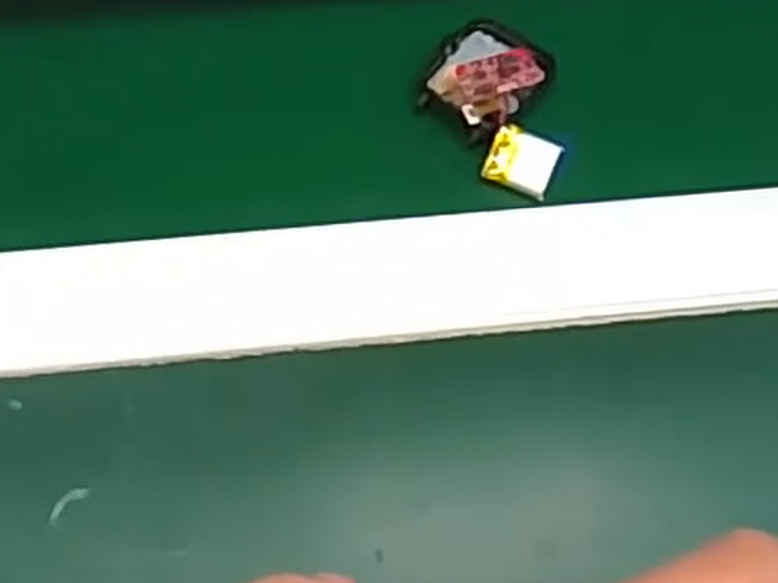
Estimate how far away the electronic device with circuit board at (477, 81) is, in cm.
35.6
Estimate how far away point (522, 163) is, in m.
0.337
